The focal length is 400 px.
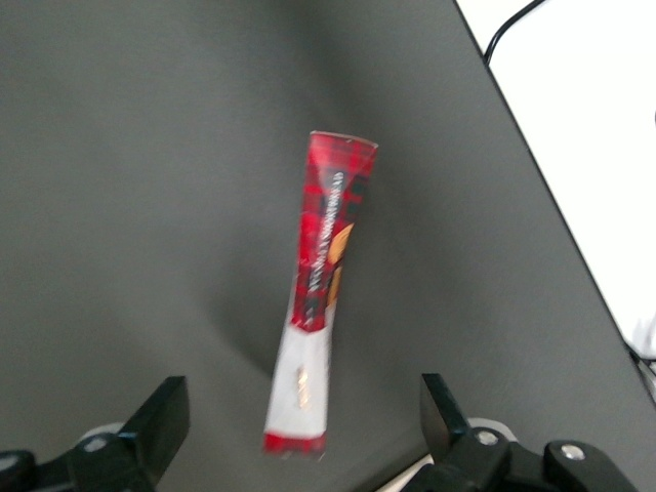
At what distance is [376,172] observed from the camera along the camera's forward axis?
34.7cm

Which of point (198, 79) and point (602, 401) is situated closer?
point (198, 79)

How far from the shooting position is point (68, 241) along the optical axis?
333mm

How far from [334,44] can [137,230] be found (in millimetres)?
228

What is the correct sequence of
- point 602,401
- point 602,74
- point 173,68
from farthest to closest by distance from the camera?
point 602,401 > point 602,74 > point 173,68

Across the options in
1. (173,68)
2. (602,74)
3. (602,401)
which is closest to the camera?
(173,68)

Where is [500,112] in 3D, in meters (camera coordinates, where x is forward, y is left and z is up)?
(0.349, -0.150, 0.123)

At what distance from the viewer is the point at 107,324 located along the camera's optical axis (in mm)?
345

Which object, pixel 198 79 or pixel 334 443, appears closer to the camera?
pixel 198 79

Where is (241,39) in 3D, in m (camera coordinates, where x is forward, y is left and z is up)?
(0.324, 0.073, 0.174)

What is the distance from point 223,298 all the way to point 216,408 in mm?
103

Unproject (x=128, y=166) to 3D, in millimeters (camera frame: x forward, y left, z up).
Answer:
(330, 169, 71)

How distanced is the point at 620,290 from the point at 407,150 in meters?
0.248

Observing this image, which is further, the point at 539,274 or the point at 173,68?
the point at 539,274

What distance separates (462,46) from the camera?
339 millimetres

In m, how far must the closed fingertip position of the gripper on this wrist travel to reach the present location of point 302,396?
0.104

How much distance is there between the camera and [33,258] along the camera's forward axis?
1.093 ft

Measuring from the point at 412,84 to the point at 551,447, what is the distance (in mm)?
308

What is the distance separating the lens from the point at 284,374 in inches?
10.13

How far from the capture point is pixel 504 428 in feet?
1.272

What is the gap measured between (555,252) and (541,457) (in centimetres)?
31.2

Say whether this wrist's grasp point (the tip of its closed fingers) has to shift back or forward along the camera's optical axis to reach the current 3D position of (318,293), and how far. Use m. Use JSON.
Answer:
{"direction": "forward", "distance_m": 0.085}

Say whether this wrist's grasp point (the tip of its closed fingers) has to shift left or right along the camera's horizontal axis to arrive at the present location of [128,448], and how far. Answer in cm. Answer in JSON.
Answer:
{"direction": "left", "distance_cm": 4.4}

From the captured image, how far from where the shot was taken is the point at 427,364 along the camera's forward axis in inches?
14.68

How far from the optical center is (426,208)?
354 millimetres

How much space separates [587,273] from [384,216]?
0.670 feet

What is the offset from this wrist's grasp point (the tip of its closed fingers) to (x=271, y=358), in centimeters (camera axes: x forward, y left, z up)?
(19.7, 4.2, -4.5)
